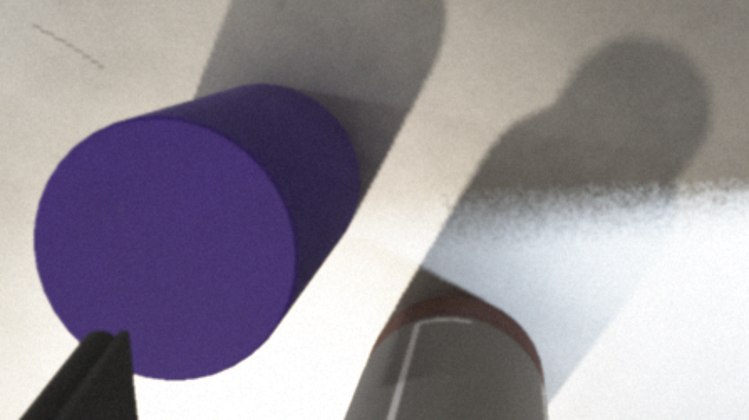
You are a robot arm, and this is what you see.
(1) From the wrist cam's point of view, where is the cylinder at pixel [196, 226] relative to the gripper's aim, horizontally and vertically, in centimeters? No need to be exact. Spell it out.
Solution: Four centimetres to the left and zero centimetres up
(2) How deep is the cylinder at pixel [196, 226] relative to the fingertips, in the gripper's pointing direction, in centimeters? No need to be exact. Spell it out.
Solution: Five centimetres
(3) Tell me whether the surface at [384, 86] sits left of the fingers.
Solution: Yes
